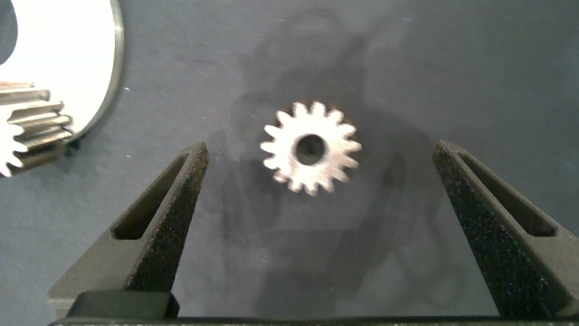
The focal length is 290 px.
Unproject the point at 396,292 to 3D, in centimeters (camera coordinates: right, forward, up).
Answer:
(6.3, 17.8, -7.8)

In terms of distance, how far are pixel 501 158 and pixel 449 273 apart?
73mm

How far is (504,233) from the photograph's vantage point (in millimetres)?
79

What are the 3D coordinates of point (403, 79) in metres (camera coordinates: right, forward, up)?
(0.053, 0.141, 0.041)

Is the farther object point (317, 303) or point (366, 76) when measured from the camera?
point (317, 303)

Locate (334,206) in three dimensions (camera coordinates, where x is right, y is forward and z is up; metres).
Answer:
(0.023, 0.164, -0.024)

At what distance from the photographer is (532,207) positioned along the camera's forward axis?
84 millimetres

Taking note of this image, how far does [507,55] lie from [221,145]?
145 mm

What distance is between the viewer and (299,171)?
5.27 inches

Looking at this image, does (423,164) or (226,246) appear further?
(226,246)

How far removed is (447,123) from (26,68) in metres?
0.209

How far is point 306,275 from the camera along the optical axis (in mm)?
178

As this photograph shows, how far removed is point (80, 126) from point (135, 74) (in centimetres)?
3.9

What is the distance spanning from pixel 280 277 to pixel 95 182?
4.80 inches

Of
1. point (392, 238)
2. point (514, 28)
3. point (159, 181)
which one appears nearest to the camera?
point (159, 181)

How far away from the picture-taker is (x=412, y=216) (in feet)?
0.533

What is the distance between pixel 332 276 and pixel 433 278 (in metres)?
0.060

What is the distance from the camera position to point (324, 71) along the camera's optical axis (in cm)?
14.2

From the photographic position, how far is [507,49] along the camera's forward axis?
0.135 meters

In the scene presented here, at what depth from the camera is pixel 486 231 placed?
3.49 inches

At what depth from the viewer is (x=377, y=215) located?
0.164 m

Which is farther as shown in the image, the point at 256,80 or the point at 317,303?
the point at 317,303

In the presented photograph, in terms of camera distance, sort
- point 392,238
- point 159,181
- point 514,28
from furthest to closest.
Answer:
point 392,238 > point 514,28 > point 159,181
